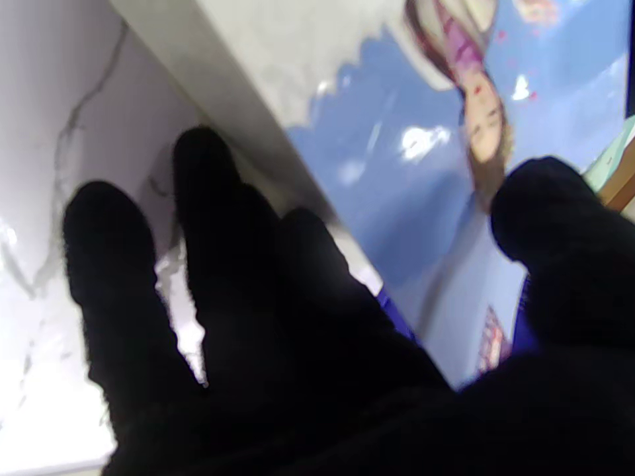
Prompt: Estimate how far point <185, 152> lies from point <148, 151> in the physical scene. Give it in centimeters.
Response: about 1.5 cm

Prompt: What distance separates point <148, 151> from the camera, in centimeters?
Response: about 10.5 cm

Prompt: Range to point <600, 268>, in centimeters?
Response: about 6.3 cm

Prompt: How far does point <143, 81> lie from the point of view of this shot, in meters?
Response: about 0.097 m

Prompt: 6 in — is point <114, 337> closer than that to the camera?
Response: yes

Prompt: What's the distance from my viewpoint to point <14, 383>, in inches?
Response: about 4.3 in

